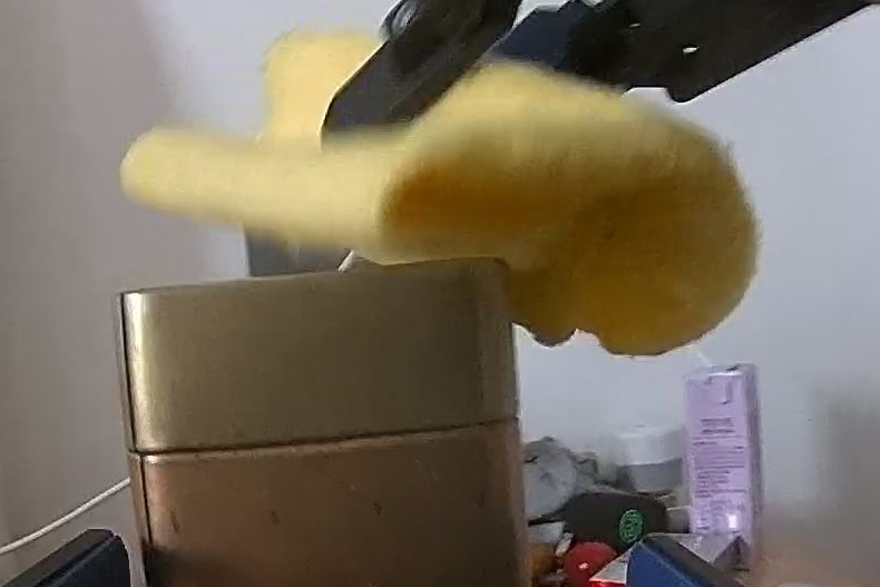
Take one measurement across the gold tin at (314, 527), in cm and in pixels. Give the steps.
Physical span ≈ 6.1 cm
Endpoints: (140, 540), (522, 512)
Span in pixels = √((522 − 140)² + (540 − 512)²) = 383 px
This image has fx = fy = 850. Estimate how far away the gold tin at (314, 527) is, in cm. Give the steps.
Depth = focal length × physical span / span in pixels = 850 × 6.1 / 383 = 13.5 cm
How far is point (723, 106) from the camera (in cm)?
57.8
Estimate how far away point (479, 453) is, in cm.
12.6
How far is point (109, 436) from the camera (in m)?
0.572
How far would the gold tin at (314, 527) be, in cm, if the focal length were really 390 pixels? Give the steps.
Depth = focal length × physical span / span in pixels = 390 × 6.1 / 383 = 6.2 cm
